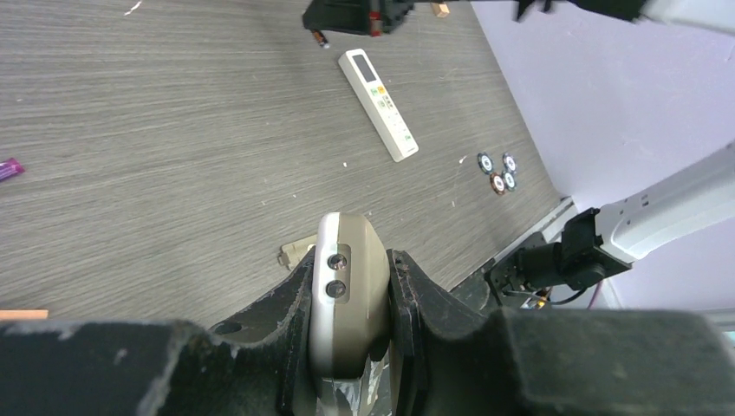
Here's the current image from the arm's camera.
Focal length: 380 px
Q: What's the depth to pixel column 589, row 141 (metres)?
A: 0.73
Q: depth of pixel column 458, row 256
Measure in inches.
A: 20
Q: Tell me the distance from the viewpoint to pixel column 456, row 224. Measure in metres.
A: 0.52
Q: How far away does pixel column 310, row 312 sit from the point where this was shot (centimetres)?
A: 10
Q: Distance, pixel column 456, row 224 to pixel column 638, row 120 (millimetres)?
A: 439
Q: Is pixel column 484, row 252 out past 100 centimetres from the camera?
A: Nope.
